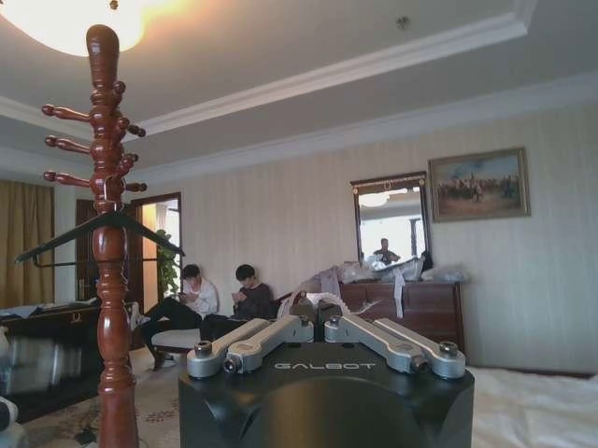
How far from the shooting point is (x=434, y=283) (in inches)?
118.22

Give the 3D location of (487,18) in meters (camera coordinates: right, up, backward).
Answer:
(1.282, 1.393, -2.407)

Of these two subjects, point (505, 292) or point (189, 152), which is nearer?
point (505, 292)

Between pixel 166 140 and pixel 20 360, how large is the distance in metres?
2.46

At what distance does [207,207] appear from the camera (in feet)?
15.46

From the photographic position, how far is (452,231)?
11.198 feet

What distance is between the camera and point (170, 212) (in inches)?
199.77

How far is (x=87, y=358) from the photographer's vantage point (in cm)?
327.0

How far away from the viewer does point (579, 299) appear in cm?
296.3

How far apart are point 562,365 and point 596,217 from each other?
4.083 feet

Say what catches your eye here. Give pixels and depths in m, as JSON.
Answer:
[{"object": "red-brown turned wooden coat stand", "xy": [109, 243], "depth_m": 0.949}]

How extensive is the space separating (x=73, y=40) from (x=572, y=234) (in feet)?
12.21

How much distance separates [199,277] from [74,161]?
7.469 feet

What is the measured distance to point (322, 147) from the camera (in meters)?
4.05

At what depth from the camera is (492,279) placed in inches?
127.81

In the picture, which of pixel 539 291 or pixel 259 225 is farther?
pixel 259 225

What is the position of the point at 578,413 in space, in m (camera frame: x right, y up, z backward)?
(0.860, -0.566, -1.099)
